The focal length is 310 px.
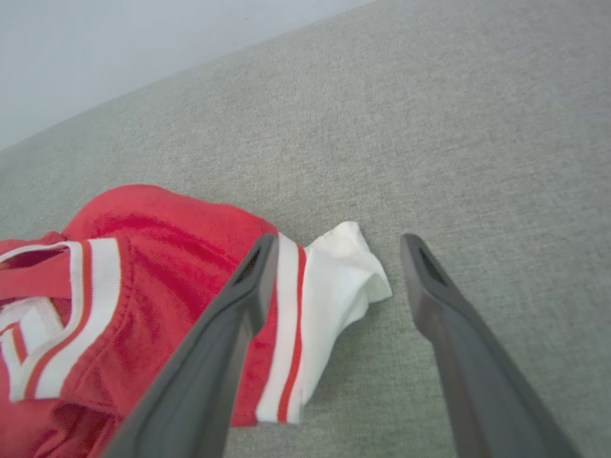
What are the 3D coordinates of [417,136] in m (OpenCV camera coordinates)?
(0.067, -0.055, 0.179)

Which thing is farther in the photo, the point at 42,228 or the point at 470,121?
the point at 42,228

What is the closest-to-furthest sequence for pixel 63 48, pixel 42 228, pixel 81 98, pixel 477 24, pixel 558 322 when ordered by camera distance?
pixel 558 322 < pixel 477 24 < pixel 42 228 < pixel 63 48 < pixel 81 98

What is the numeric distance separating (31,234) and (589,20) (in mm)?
457

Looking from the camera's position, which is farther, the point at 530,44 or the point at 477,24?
the point at 477,24

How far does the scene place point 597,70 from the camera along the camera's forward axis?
0.527 ft

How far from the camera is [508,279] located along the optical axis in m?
0.127

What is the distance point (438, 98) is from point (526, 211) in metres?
0.094

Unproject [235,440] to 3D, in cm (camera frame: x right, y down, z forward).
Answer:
(-3.1, 9.3, 13.8)

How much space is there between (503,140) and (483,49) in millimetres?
87

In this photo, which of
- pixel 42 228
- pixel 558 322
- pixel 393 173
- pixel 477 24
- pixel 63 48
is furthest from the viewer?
pixel 63 48

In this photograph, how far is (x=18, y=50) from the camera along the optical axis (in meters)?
0.526

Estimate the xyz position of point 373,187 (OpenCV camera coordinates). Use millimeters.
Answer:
(39, -24, 172)

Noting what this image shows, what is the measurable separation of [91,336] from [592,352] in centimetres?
19.2

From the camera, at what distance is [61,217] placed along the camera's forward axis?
271mm

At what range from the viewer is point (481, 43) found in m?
0.204

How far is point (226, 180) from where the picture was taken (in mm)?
217

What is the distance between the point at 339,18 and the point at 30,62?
0.561m

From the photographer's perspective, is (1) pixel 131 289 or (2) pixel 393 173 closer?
(1) pixel 131 289

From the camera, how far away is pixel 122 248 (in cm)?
14.1

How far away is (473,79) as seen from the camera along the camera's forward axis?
18.8cm

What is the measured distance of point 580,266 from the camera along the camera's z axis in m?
0.119

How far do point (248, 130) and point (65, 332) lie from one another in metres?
0.168
